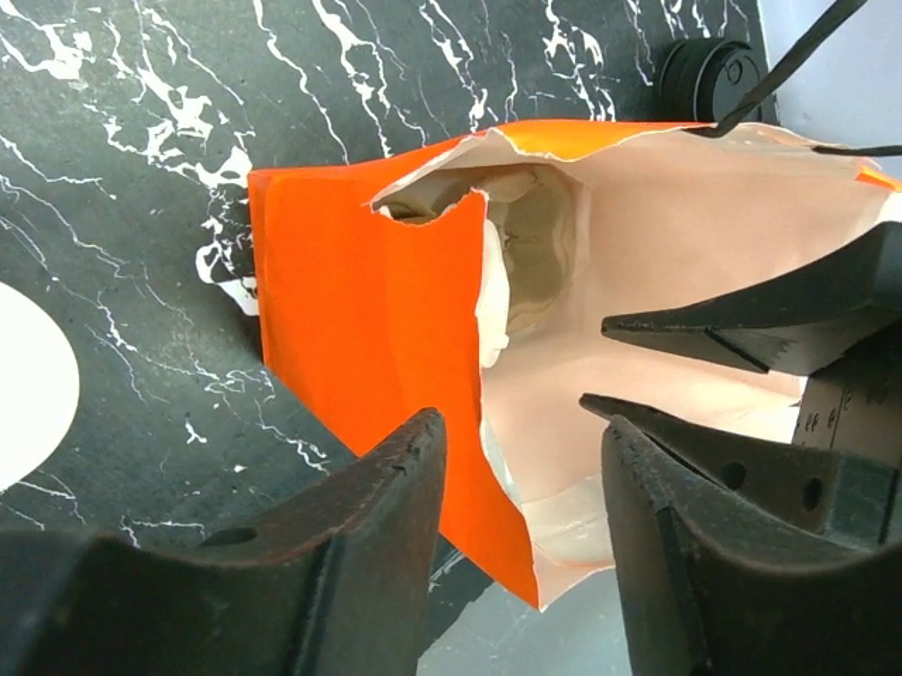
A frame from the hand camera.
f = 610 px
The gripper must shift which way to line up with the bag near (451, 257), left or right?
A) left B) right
A

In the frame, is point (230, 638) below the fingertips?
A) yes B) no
A

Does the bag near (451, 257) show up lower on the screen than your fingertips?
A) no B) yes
A

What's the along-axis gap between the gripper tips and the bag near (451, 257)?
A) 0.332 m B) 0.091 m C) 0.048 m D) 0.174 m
C

